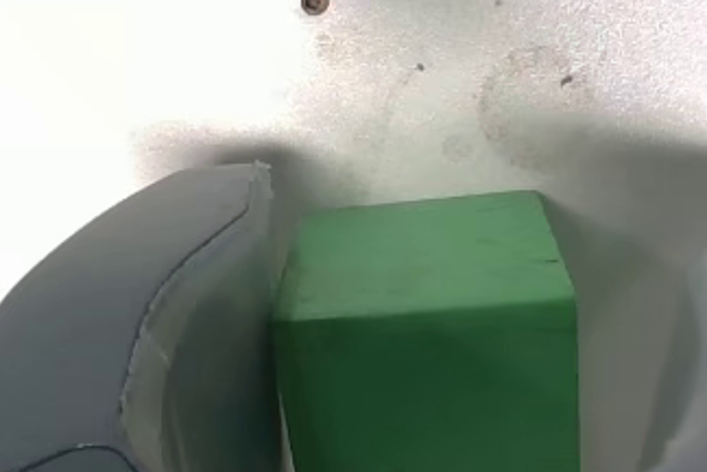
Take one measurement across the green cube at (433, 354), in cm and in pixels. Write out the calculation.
Real span ≈ 3.9 cm
Edge pixels: (278, 359), (577, 350)
Span in pixels = sqrt((577 - 278)^2 + (359 - 350)^2) = 299 px
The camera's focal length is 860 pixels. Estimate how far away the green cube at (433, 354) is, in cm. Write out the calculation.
Distance from the camera = focal length * real span / span in pixels = 860 * 3.9 / 299 = 11.2 cm
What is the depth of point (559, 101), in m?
0.14
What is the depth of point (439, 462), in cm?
11.8
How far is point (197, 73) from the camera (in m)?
0.14
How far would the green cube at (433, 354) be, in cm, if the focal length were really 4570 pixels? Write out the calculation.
Distance from the camera = focal length * real span / span in pixels = 4570 * 3.9 / 299 = 59.6 cm
